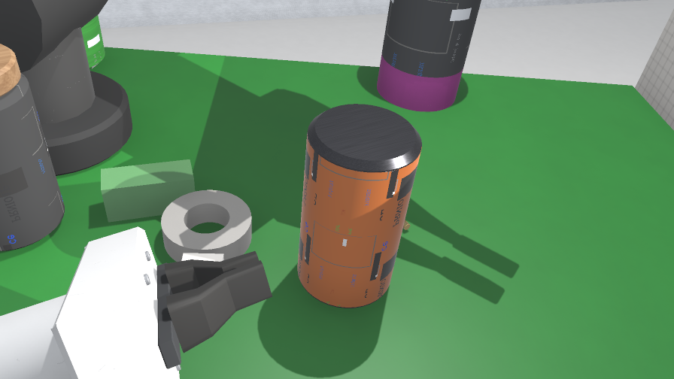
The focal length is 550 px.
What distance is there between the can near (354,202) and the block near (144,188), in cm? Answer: 17.7 centimetres
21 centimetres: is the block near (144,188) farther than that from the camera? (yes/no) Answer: yes
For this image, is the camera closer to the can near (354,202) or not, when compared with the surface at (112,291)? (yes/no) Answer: no
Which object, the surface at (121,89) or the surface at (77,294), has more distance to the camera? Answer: the surface at (121,89)
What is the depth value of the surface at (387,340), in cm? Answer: 34.8 centimetres
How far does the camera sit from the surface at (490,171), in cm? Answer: 50.3 centimetres
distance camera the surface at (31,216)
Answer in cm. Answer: 36.4 centimetres
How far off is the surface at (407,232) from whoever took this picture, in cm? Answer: 42.8 centimetres
